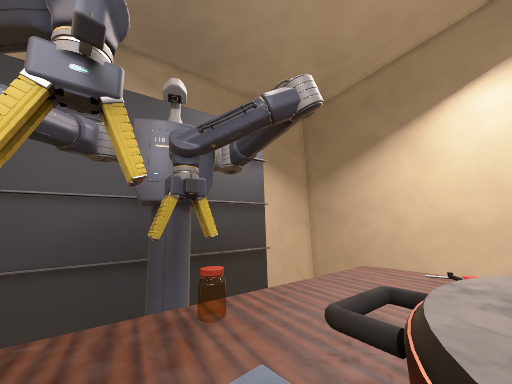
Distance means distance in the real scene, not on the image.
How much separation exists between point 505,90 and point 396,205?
45.49 inches

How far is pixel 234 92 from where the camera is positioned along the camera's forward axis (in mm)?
2687

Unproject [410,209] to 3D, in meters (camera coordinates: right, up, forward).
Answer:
(1.500, -0.170, 2.052)

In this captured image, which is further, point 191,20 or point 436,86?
point 436,86

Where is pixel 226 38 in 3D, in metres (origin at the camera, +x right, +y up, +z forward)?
(-0.273, 1.419, 1.954)

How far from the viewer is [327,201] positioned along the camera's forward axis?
9.356 feet

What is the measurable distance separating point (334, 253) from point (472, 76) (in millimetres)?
2141

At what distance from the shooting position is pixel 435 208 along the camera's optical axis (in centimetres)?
189.4

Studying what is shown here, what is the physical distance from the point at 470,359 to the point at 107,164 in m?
1.65

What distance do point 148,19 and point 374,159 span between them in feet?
8.34

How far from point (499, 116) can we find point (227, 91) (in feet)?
8.29

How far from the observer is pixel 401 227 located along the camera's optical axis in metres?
2.10

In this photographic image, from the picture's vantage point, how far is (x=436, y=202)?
74.44 inches

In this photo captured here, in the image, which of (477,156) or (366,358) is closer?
(366,358)

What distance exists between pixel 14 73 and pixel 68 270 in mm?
1131

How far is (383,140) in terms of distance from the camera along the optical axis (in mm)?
2306

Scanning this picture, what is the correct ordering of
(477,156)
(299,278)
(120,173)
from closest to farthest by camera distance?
(120,173)
(477,156)
(299,278)

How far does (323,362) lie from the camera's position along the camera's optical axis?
34.9 centimetres

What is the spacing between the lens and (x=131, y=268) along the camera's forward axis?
133.1 cm

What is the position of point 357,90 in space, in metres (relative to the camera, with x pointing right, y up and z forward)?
(1.250, 1.250, 2.602)

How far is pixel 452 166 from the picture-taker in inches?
71.58

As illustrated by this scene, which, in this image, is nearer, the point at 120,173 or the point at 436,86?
the point at 120,173

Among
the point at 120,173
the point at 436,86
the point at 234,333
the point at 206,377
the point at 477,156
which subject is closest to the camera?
the point at 206,377
